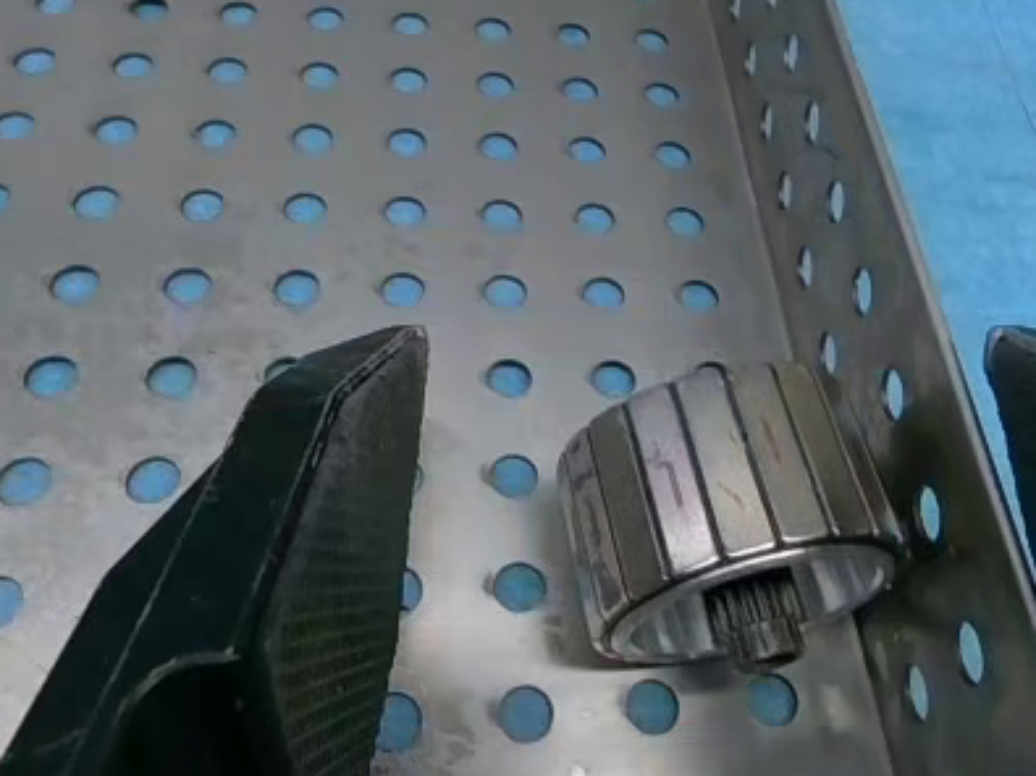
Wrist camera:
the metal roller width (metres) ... 0.034
